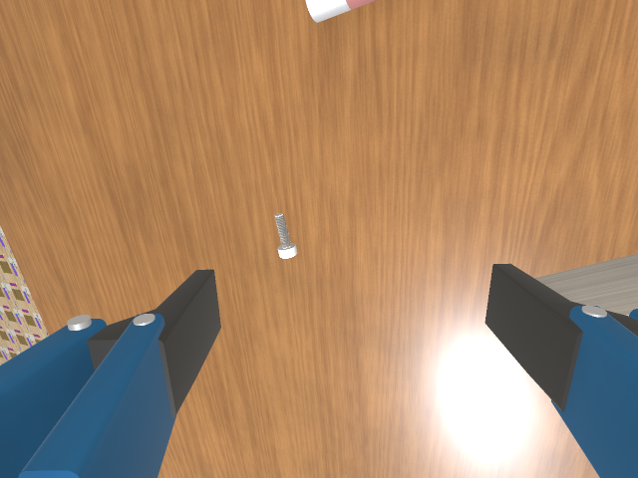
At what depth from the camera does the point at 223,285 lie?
21.3 centimetres

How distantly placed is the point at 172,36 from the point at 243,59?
0.038 m

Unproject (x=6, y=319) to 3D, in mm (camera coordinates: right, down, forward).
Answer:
(-1853, 476, 2092)

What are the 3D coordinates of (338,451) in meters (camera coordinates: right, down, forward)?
(0.013, 0.142, 0.236)

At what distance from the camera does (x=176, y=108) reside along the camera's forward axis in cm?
17.7

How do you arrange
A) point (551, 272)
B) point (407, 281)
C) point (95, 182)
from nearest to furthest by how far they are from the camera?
1. point (551, 272)
2. point (407, 281)
3. point (95, 182)

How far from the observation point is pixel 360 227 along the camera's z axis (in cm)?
16.8

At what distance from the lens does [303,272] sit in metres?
0.189

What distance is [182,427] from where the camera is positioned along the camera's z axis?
0.290 metres

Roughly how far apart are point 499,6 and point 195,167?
14.9cm

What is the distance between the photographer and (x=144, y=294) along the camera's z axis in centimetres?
24.1

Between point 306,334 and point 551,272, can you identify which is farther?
point 306,334

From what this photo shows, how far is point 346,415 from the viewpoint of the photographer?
0.722 ft

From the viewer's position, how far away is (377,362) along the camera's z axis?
19.6cm

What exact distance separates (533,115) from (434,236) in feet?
0.194

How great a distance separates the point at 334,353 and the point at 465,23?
16.8cm

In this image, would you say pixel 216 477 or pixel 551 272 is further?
pixel 216 477

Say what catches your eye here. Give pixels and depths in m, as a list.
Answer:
- bolt [286, 243]: 0.178 m
